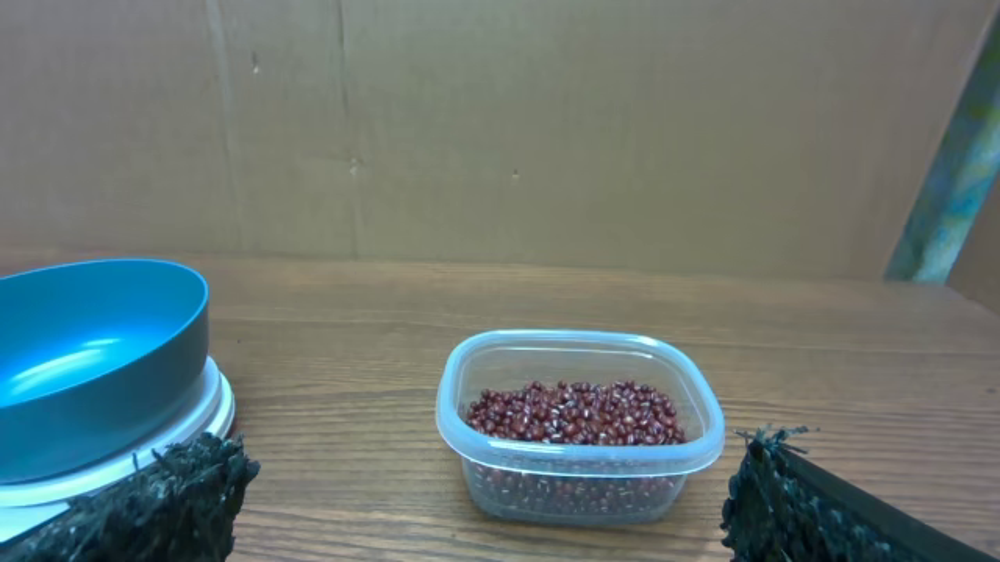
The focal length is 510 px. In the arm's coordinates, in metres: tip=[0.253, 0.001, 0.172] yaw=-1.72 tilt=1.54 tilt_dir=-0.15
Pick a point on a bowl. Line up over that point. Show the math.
Bowl: pixel (105, 319)
Going straight down, the gripper lands: below the image
Gap right in the image ≈ -0.281 m
Gap up in the image ≈ 0.243 m
Image right, in the arm's axes = (cos(yaw), sin(yaw)) = (cos(-1.72), sin(-1.72)) = (-0.149, -0.989)
Image up, in the arm's axes = (-sin(yaw), cos(yaw)) = (0.989, -0.149)
Move = gap right · image right + gap up · image up = -0.281 · (-0.149, -0.989) + 0.243 · (0.989, -0.149) = (0.282, 0.242) m
New position = tip + move = (0.253, 0.001) + (0.282, 0.242) = (0.535, 0.243) m
Length of the move = √(0.282² + 0.242²) = 0.372 m
Lined up before the move (within 0.02 m)? 0.372 ≥ 0.02, so no
